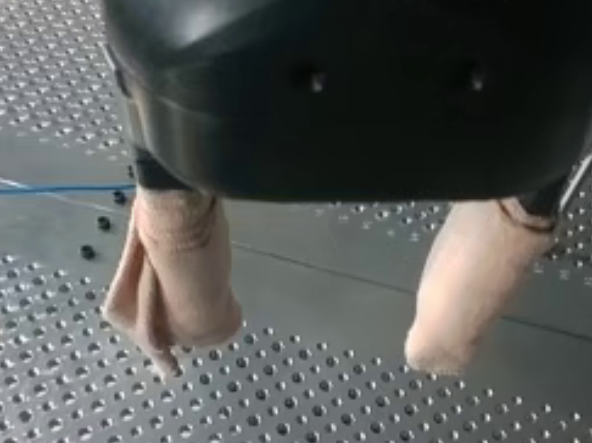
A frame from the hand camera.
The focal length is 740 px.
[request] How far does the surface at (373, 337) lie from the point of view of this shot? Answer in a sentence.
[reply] The distance from the camera to the surface at (373, 337) comes out to 53.1 cm.
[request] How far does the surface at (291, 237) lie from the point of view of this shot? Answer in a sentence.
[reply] From where the picture was taken, the surface at (291, 237) is about 58.5 cm away.
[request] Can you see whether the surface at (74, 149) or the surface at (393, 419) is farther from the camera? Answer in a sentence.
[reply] In terms of distance to the camera, between the surface at (74, 149) and the surface at (393, 419) the larger belongs to the surface at (74, 149).
